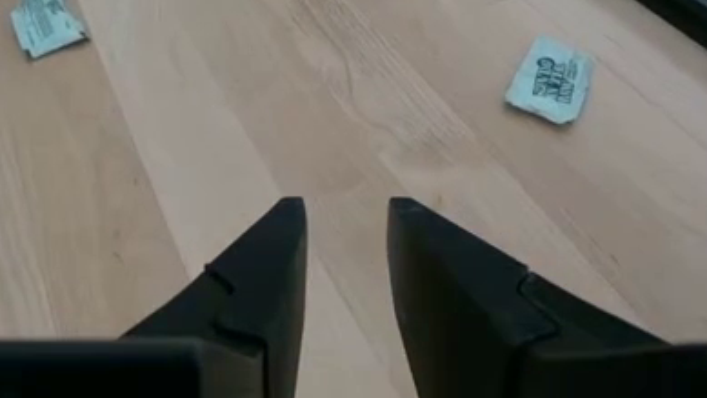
In a per-half count of items, which half's total, right or left, does the thin pale green packet @ (551,79) add to?
a. right
b. left
a
If the thin pale green packet @ (551,79) shifted slightly left in the frame, would the horizontal distance between the thin pale green packet @ (551,79) and the green-and-white packet @ (48,28) shrink?
a. yes
b. no
a
Which sideways error, left or right from the camera's view, does the gripper have when the green-and-white packet @ (48,28) is the reference?
a. left
b. right
b
